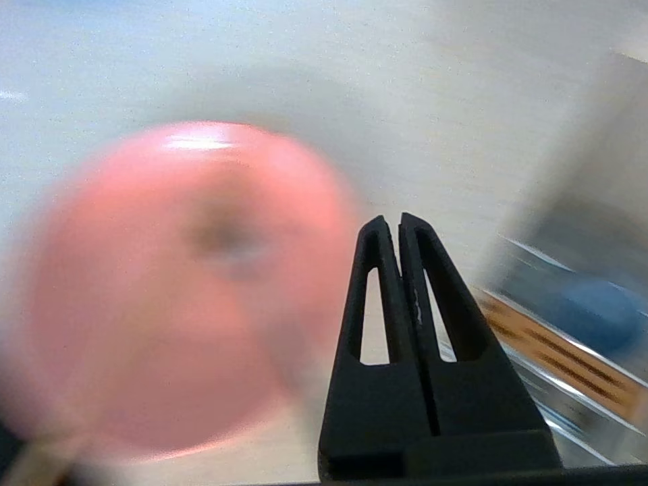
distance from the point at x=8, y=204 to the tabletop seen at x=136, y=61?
Approx. 153 mm.
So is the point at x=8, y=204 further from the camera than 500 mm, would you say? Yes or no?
No.
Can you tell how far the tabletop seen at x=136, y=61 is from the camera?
Approx. 391 mm.
